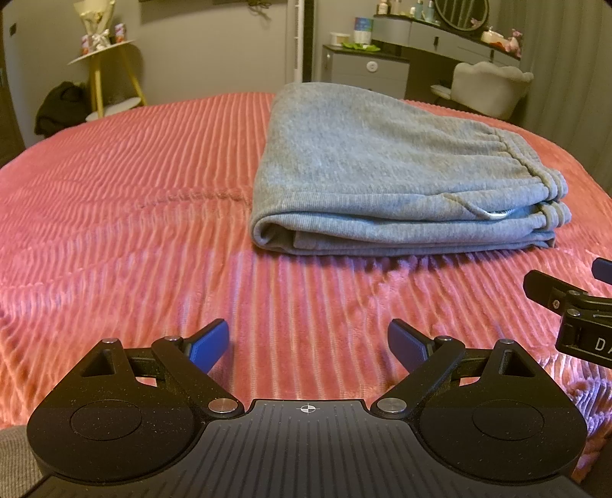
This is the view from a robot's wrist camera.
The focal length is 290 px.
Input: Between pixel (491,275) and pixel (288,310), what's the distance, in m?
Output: Roughly 0.186 m.
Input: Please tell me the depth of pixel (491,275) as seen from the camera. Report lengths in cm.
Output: Close to 22.8 cm.
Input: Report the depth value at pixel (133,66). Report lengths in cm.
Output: It's 129.8 cm away.
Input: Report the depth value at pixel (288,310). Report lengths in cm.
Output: About 19.9 cm.
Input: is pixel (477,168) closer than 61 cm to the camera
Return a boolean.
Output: true
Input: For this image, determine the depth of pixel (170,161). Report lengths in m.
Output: 0.339 m or so.
